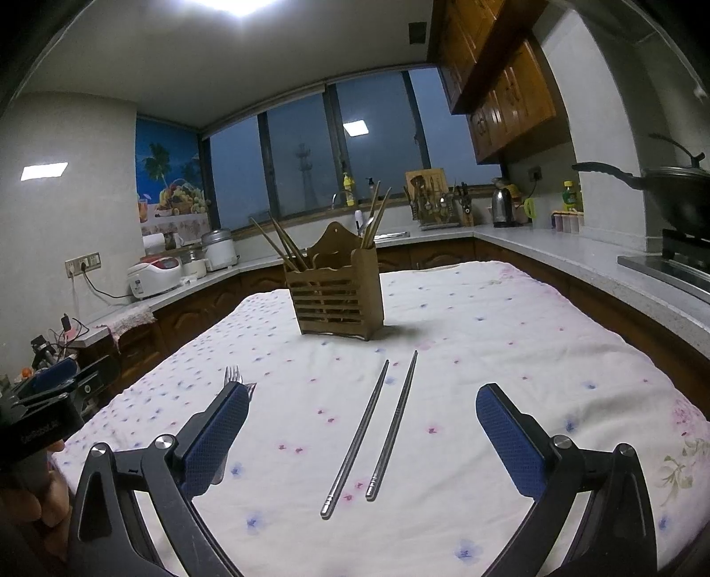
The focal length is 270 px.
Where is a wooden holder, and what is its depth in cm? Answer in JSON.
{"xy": [336, 297], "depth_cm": 42.6}
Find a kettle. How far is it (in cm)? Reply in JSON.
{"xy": [501, 203], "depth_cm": 130.5}
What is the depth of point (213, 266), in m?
1.752
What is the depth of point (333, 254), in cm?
45.9
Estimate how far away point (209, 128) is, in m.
1.988
